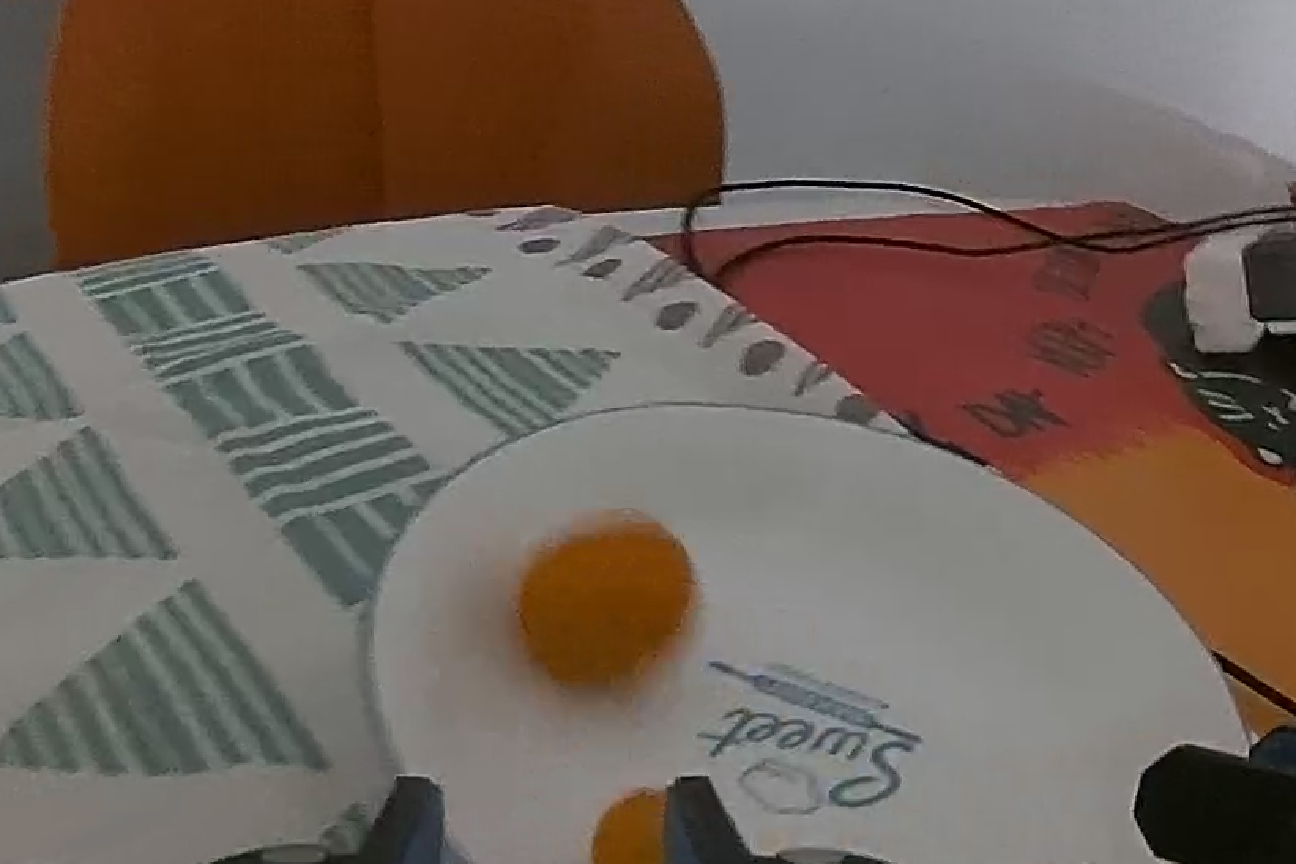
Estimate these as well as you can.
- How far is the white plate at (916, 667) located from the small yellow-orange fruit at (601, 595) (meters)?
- About 0.092 m
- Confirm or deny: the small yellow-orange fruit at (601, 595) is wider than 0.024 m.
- Yes
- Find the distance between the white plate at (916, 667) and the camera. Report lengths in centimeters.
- About 30.1 cm
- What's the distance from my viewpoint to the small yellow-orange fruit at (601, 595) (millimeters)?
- About 272 mm
